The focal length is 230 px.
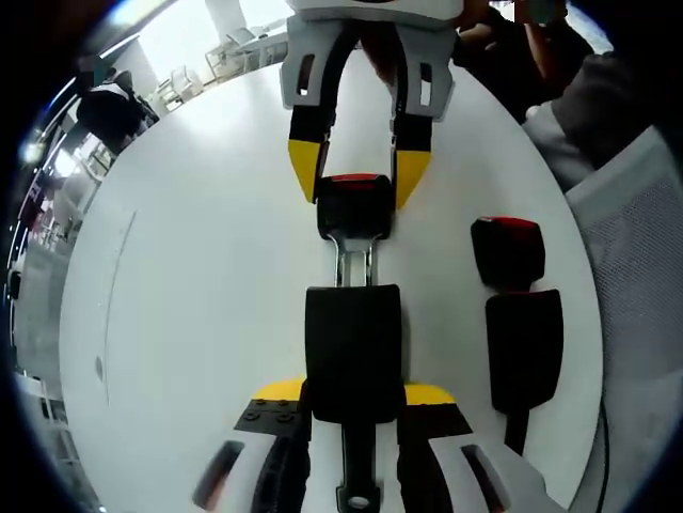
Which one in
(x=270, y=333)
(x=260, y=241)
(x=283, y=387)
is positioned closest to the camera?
(x=283, y=387)

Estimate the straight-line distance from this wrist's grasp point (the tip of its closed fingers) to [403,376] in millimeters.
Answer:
28

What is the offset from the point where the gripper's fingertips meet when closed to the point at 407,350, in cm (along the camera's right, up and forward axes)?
(3.0, 1.2, 1.1)

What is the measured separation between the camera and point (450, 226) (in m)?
0.150

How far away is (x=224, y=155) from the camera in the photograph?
204mm

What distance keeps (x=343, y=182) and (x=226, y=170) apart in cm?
14.5

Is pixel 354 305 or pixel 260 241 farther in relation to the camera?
pixel 260 241

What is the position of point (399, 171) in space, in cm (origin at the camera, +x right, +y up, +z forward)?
(2.9, 6.0, 12.4)

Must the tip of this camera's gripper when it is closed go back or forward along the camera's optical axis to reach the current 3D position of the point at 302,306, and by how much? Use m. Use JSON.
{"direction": "forward", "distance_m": 0.025}

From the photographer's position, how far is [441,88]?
86 mm

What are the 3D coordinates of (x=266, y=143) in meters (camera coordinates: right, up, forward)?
(-0.090, 0.137, 0.200)

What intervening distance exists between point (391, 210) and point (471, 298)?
0.078 metres

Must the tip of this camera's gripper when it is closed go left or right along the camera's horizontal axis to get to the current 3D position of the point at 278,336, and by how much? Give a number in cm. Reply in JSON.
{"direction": "left", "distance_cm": 5.0}

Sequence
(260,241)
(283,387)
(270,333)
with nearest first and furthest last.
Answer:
(283,387)
(270,333)
(260,241)

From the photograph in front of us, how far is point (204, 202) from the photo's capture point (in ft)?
0.597

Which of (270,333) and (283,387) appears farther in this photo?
(270,333)

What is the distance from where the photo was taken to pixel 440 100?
0.092 metres

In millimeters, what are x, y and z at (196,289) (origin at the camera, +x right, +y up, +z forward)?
(-125, -13, 152)

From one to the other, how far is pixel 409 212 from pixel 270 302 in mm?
116

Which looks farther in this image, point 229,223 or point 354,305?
point 229,223

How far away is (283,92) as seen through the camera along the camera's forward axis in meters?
0.097

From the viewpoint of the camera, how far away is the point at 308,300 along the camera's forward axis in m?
0.110

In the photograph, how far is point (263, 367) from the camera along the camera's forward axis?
5.10 inches

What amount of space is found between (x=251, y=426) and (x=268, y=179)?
18.7 centimetres

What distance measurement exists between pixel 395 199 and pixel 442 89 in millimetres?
78

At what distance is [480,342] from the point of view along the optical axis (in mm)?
122

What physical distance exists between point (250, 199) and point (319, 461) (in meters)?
0.207
